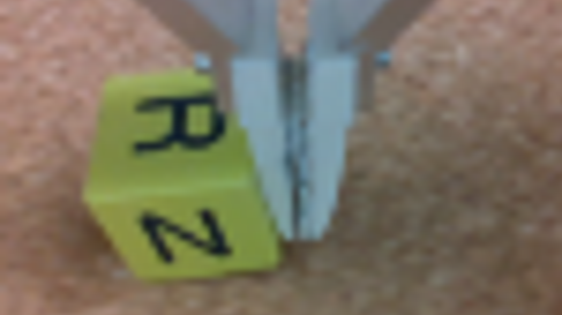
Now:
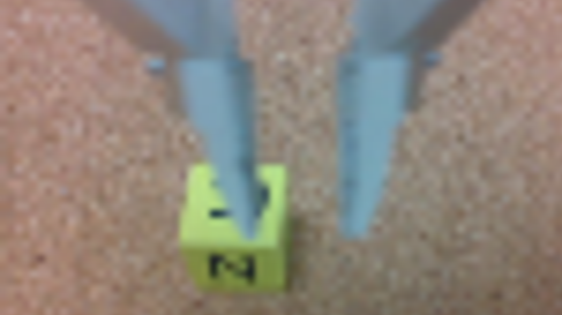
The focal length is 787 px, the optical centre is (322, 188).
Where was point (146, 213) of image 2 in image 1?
out of view
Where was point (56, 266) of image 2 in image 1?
out of view
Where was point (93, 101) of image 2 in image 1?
out of view
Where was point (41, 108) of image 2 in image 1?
out of view
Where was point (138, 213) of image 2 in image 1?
out of view
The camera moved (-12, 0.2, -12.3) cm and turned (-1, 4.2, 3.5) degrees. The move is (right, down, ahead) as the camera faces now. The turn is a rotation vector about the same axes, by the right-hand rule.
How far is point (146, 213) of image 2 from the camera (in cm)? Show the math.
Match in image 1: out of view, so can't triangulate
Depth by eye: about 31.3 cm
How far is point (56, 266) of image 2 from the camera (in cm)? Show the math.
Match in image 1: out of view, so can't triangulate
Depth by eye: about 30.1 cm
